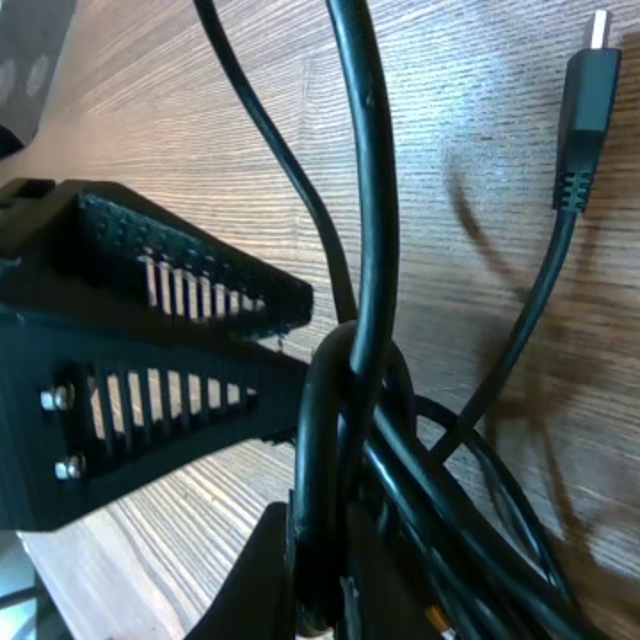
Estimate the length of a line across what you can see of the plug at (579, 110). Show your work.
Real size ≈ 1.2 cm
Edges: (562, 108), (609, 116)
Apparent size = √((609 - 562)² + (116 - 108)²) = 48 px
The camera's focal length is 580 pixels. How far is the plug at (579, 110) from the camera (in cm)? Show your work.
Distance from the camera = focal length · real size / apparent size = 580 · 1.2 / 48 = 14.5 cm
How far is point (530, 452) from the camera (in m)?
0.185
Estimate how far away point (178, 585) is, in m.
0.388
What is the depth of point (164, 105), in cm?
37.8
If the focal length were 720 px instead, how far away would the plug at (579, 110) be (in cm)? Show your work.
Distance from the camera = focal length · real size / apparent size = 720 · 1.2 / 48 = 18.0 cm
